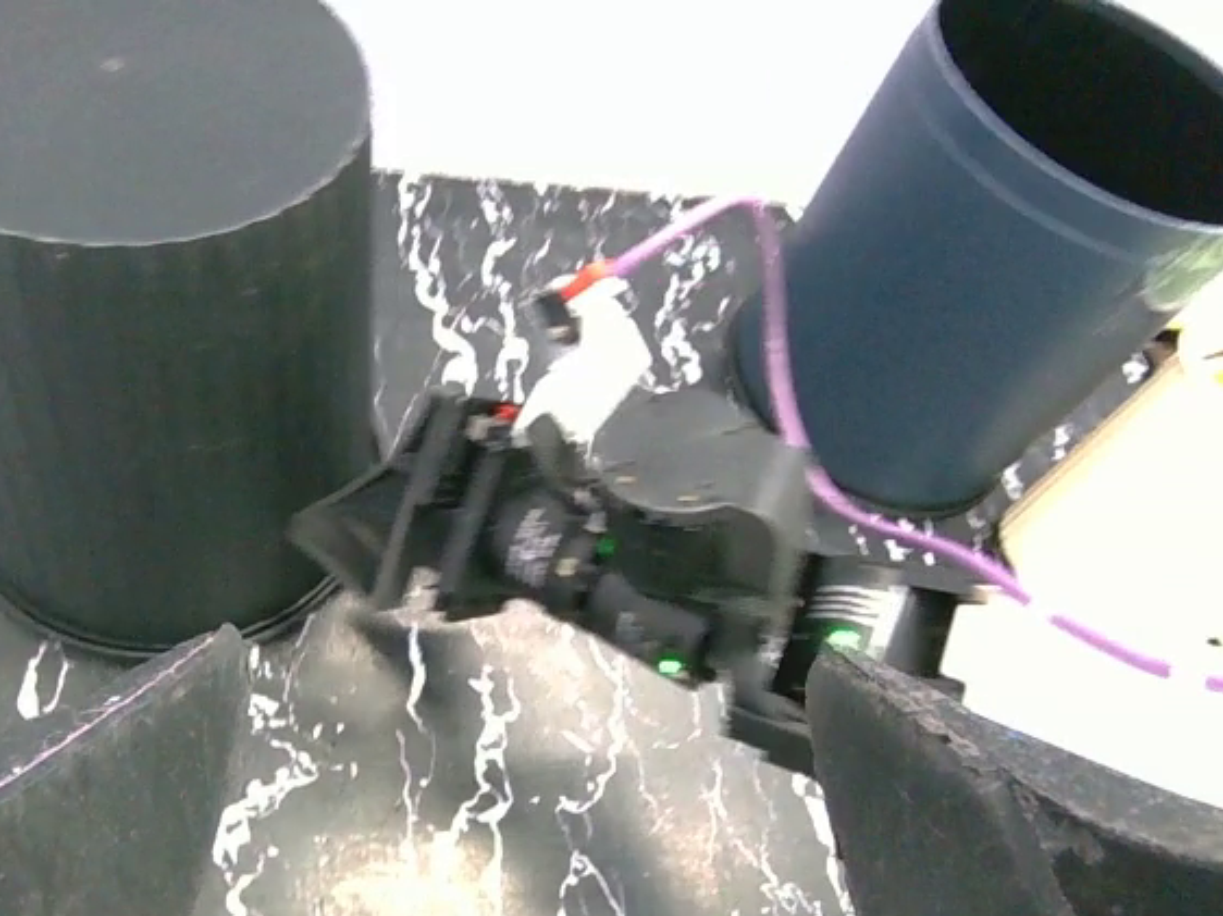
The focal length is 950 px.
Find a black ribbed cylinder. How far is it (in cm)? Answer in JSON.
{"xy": [101, 153], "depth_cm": 31.2}
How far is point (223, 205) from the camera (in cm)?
31.1
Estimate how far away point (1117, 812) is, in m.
0.081
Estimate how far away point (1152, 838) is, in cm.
7.3
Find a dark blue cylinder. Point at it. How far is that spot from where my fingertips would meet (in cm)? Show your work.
Where the fingertips would meet: at (523, 650), depth ~ 14.9 cm
Dark blue cylinder: at (978, 347), depth ~ 53.9 cm
Ahead = object depth - fingertip depth = 53.9 - 14.9 = 39.0 cm
Right of the fingertips ~ 25.7 cm
Down from the fingertips ~ -12.5 cm
Straight-line distance = sqrt(ahead**2 + right**2 + down**2) = sqrt(39.0**2 + 25.7**2 + (-12.5)**2) = 48.4 cm
